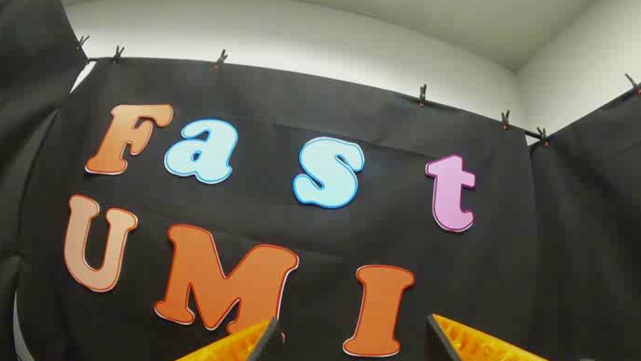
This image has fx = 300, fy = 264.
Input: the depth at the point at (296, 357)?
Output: It's roughly 53 cm from the lens.
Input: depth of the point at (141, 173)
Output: I'd say 68 cm.
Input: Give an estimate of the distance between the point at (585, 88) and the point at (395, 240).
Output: roughly 139 cm
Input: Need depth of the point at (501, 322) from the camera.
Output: I'd say 57 cm.
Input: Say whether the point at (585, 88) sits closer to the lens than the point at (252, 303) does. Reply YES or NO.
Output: NO
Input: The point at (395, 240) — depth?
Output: 65 cm or so.
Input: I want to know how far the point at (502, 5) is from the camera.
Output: Its depth is about 120 cm.
